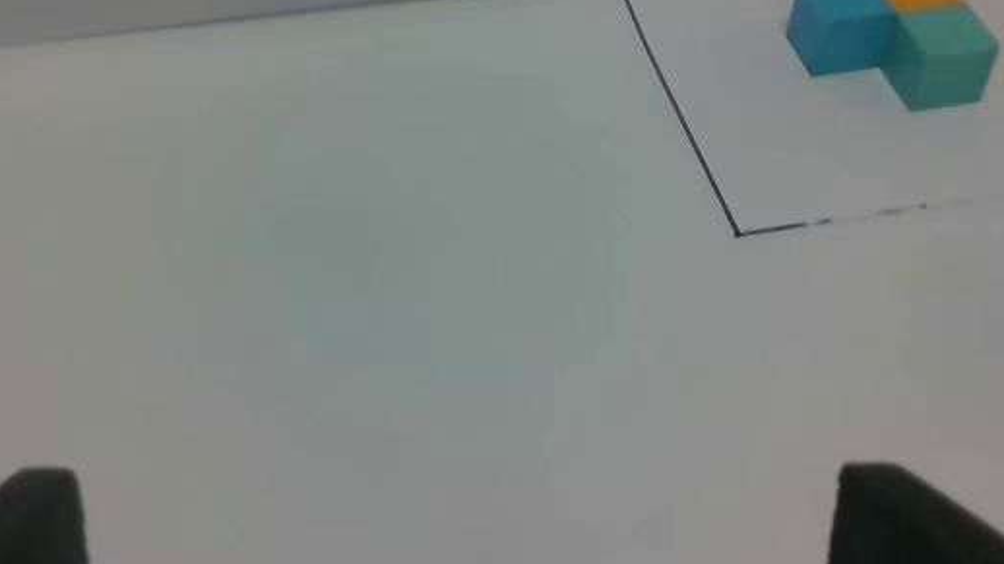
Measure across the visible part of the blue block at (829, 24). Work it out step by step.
True size ≈ 5.9 cm
Edge pixels: (786, 30), (894, 16)
Apparent size = √((894 − 786)² + (30 − 16)²) = 109 px
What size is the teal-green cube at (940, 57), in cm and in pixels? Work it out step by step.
True size ≈ 5.2 cm
Edge pixels: (933, 7), (948, 105)
Apparent size = √((948 − 933)² + (105 − 7)²) = 99 px
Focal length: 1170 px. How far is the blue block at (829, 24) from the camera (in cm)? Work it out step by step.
Distance from the camera = focal length × true size / apparent size = 1170 × 5.9 / 109 = 63.3 cm
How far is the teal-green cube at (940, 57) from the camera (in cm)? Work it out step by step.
Distance from the camera = focal length × true size / apparent size = 1170 × 5.2 / 99 = 61.5 cm
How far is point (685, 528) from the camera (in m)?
0.462
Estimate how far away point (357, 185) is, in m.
0.609
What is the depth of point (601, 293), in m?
0.549
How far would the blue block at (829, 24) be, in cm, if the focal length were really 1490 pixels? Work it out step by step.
Distance from the camera = focal length × true size / apparent size = 1490 × 5.9 / 109 = 80.7 cm
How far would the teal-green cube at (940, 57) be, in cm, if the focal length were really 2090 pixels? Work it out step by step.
Distance from the camera = focal length × true size / apparent size = 2090 × 5.2 / 99 = 109.8 cm
